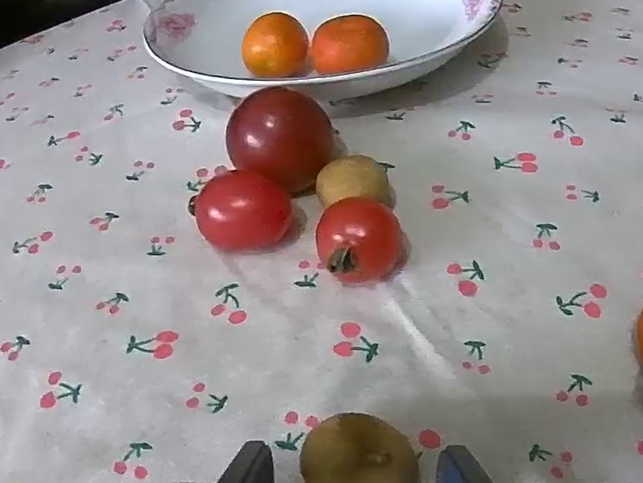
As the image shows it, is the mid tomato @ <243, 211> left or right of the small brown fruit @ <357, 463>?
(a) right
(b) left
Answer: (b)
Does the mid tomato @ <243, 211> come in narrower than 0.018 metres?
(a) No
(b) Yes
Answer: (a)
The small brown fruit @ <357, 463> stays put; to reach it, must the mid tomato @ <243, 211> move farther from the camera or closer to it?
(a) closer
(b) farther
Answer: (a)
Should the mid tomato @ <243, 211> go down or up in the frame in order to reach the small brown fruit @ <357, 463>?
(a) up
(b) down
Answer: (b)
